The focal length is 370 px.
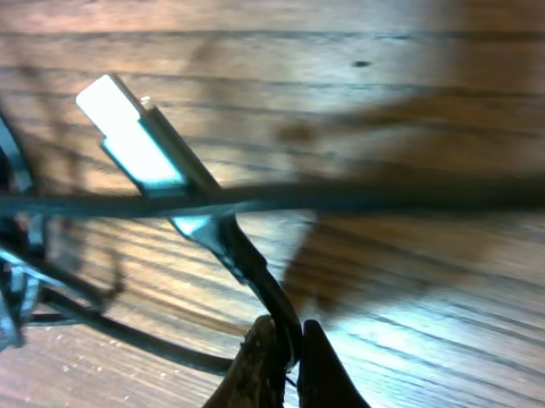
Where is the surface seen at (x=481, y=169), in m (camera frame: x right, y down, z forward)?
(0.040, -0.007, 0.067)

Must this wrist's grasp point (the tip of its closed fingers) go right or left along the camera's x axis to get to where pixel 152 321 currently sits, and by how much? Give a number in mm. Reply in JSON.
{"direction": "left", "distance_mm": 48}

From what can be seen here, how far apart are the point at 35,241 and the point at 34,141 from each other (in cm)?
3.2

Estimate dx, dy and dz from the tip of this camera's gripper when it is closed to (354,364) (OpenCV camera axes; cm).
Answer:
(1.7, 1.2, 1.0)

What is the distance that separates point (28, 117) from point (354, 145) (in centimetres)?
9.1

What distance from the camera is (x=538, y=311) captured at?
2.99 inches

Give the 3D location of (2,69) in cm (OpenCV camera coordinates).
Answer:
(-7.1, -3.6, 10.2)

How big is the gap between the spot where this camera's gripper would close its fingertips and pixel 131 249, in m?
0.06

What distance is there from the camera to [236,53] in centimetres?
7.5

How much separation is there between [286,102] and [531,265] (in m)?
0.06

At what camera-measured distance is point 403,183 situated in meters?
0.07

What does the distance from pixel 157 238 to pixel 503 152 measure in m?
0.09

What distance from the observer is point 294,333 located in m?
0.08

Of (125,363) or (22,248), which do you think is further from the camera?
(125,363)

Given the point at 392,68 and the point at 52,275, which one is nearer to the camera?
the point at 392,68

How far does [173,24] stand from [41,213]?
76mm

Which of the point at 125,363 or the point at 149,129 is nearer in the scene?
the point at 149,129

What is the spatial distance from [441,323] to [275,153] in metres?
0.06

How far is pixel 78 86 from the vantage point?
0.310 feet

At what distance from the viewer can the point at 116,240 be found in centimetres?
11.8

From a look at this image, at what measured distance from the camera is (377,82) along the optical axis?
0.220ft

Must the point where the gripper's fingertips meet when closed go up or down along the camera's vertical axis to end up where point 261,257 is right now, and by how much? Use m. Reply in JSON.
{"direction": "up", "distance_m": 0.021}

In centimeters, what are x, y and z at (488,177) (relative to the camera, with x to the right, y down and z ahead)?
(4.1, -0.5, 6.7)

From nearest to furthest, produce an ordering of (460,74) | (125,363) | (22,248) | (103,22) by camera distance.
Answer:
(460,74) → (103,22) → (22,248) → (125,363)

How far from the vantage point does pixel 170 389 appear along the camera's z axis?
0.495ft

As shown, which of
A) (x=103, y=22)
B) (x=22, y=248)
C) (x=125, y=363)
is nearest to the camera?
(x=103, y=22)

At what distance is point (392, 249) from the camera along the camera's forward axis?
0.08 metres
